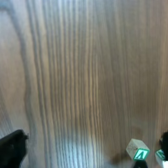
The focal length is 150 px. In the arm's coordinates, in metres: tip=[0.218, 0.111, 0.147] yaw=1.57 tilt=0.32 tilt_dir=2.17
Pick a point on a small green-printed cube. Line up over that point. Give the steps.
Small green-printed cube: pixel (137, 151)
Going straight down, the gripper lands at: (69, 78)
Offset right in the picture ≈ 0.124 m
Offset up in the picture ≈ -0.147 m
Picture right, in the arm's axes = (cos(yaw), sin(yaw)) = (cos(1.57), sin(1.57)) = (0.001, 1.000)
Picture up, in the arm's axes = (-sin(yaw), cos(yaw)) = (-1.000, 0.001)
Move = offset right × picture right + offset up × picture up = 0.124 × (0.001, 1.000) + (-0.147) × (-1.000, 0.001) = (0.147, 0.124) m
Target = tip + move = (0.218, 0.111) + (0.147, 0.124) = (0.365, 0.235) m
Length of the move = √(0.147² + 0.124²) = 0.192 m
Lined up before moving (within 0.02 m)? 0.192 ≥ 0.02, so no
